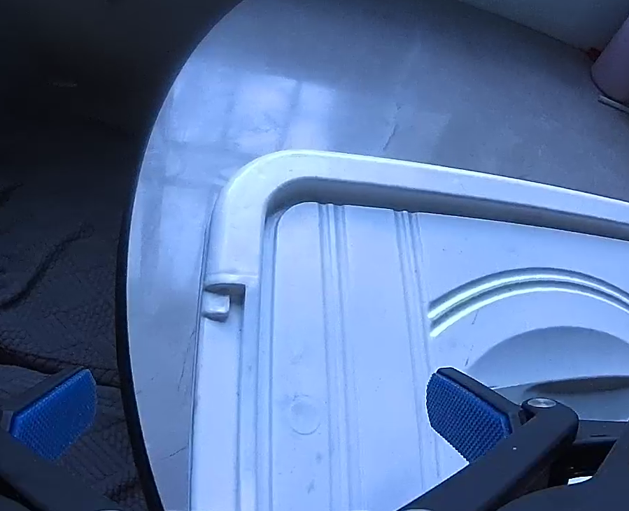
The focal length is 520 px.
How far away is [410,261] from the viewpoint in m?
0.234

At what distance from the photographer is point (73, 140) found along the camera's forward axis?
0.790m

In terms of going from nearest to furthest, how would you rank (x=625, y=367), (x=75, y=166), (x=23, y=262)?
(x=625, y=367)
(x=23, y=262)
(x=75, y=166)

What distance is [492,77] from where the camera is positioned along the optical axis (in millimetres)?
659

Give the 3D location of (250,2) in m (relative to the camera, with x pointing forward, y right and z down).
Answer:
(0.601, -0.076, -0.317)

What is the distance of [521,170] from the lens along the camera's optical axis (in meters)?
0.574

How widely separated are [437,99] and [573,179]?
0.654 feet

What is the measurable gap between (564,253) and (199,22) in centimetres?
72.4

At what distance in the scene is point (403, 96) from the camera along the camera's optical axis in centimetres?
58.1

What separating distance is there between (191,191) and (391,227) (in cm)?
24.6

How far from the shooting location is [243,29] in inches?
22.53

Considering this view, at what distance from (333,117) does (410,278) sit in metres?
0.340

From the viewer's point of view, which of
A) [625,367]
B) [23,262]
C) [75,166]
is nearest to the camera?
[625,367]

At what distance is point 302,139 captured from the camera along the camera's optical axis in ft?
1.656

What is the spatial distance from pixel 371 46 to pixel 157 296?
0.418 metres

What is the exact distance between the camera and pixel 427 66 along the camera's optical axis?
2.053ft

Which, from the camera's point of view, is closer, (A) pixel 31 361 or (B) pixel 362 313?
(B) pixel 362 313

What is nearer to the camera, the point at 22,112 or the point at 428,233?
the point at 428,233

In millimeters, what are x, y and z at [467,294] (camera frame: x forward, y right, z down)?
(232, 69, 18)

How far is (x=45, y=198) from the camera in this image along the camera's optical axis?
726 mm

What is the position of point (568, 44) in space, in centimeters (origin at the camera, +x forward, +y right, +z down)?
(79.1, 45.1, -36.3)

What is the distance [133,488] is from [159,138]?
40.8 cm
